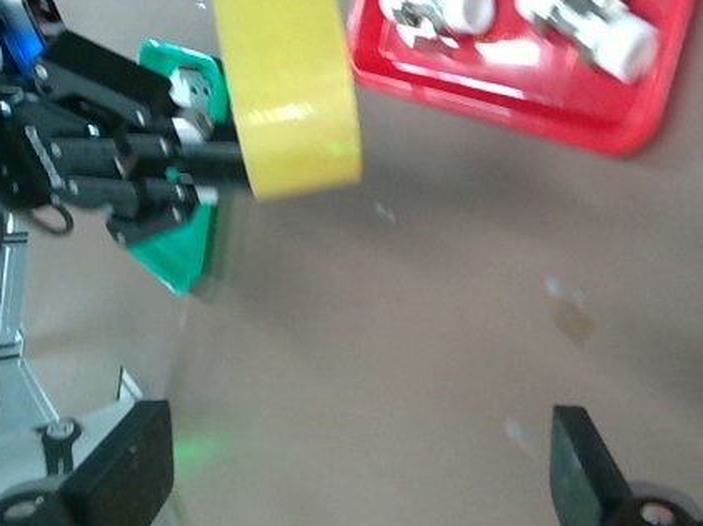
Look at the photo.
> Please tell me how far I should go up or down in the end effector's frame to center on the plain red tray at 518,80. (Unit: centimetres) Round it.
Up: 10 cm
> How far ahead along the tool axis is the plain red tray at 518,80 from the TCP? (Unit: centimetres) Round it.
37 cm
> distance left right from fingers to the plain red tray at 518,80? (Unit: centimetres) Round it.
Right: 10 cm
